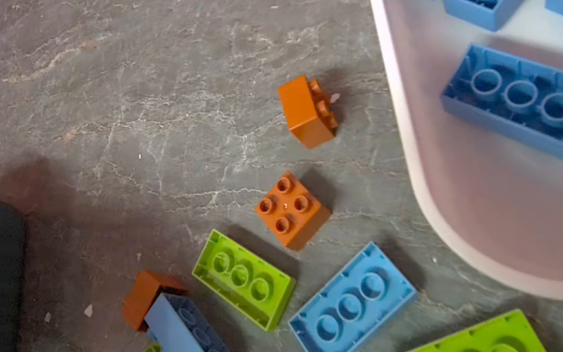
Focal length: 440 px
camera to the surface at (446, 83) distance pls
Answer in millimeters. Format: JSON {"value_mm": 239}
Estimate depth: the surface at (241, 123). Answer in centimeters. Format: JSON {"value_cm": 32}
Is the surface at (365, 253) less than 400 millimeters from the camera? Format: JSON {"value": true}
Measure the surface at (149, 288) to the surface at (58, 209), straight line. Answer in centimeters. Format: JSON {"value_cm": 17}
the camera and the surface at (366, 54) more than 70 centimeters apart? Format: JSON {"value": false}
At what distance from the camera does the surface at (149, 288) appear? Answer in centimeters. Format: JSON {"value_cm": 28}
